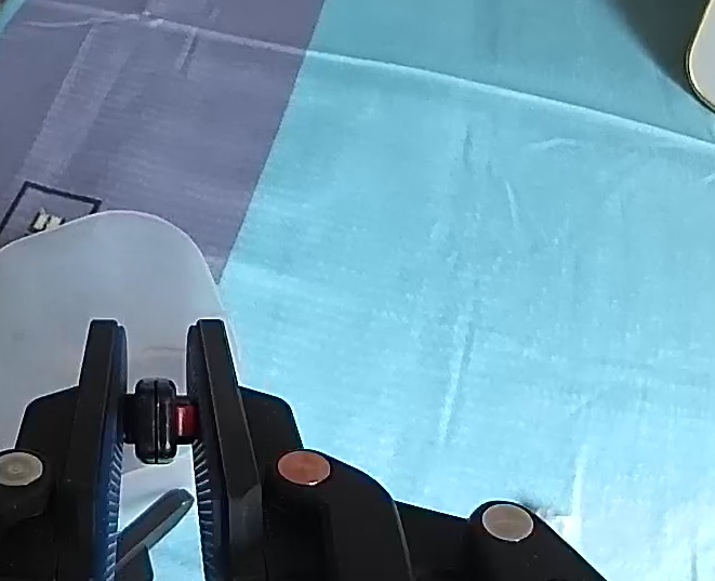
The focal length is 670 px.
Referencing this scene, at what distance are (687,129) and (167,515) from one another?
0.307 metres

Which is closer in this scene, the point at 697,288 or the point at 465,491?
the point at 465,491

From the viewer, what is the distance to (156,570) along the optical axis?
21.1 cm

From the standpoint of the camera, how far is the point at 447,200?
28.8 centimetres

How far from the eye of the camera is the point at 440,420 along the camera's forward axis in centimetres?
24.8

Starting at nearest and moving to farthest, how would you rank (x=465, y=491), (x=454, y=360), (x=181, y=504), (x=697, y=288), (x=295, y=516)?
(x=295, y=516)
(x=181, y=504)
(x=465, y=491)
(x=454, y=360)
(x=697, y=288)

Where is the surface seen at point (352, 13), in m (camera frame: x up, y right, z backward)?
(0.144, 0.002, -0.333)

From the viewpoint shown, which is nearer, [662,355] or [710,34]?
[662,355]

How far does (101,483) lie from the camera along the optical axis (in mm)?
77

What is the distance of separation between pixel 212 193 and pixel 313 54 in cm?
9.4

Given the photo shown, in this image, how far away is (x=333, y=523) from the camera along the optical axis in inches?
2.83

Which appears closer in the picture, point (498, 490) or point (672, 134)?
point (498, 490)

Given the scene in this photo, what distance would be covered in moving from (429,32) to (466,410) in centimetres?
19.4

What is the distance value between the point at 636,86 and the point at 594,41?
0.036 m

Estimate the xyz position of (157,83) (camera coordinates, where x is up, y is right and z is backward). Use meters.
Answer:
(0.099, -0.095, -0.300)

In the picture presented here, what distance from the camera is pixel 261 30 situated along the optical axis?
1.054 ft

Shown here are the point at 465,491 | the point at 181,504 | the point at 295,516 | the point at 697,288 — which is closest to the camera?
the point at 295,516

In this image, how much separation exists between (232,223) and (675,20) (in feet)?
0.983

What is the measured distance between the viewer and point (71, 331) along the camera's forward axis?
0.140m

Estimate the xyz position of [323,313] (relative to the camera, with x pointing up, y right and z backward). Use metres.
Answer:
(-0.009, -0.013, -0.260)

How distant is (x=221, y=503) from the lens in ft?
0.248

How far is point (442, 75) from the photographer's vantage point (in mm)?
319

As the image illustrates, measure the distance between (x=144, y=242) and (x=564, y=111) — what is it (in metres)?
0.237
